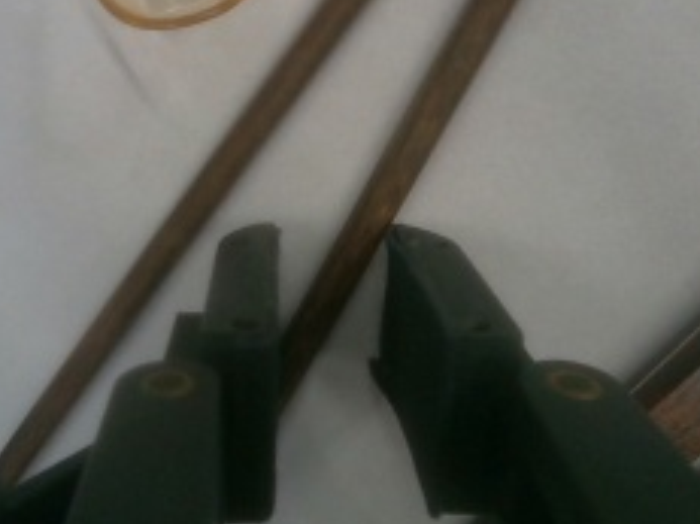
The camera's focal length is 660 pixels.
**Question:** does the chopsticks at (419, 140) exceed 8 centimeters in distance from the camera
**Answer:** yes

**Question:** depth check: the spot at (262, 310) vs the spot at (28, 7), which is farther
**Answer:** spot at (28, 7)

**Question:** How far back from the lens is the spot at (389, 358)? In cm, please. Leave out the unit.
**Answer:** 9

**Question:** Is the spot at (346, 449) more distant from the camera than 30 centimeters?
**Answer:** no

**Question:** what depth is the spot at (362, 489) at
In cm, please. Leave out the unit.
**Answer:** 12

